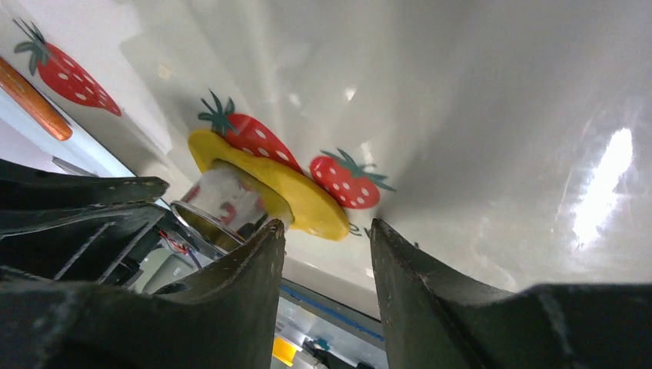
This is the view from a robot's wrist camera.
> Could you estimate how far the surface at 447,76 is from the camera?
Its depth is about 7.5 cm.
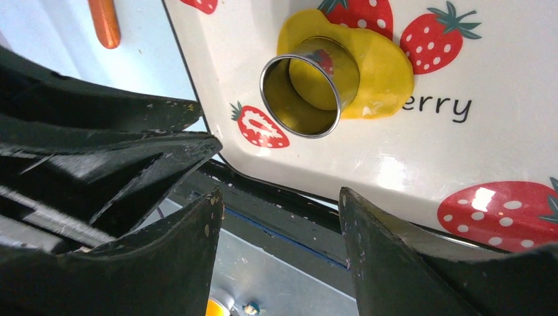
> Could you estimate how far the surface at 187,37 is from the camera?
Its depth is about 25.0 cm.
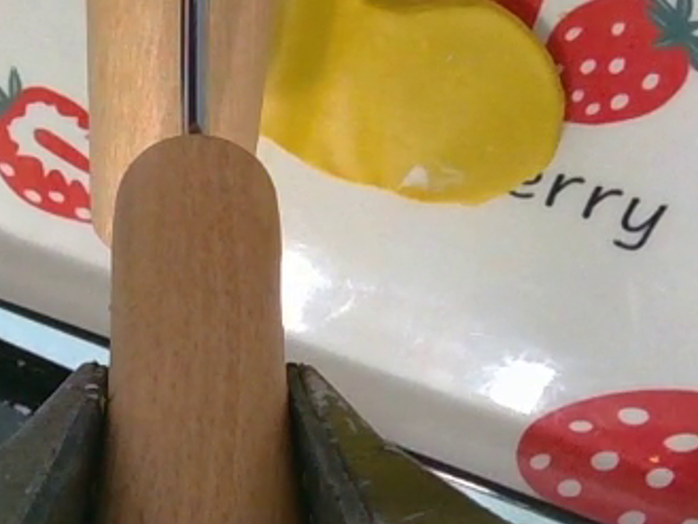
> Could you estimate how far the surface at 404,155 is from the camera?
Its depth is about 24.9 cm.
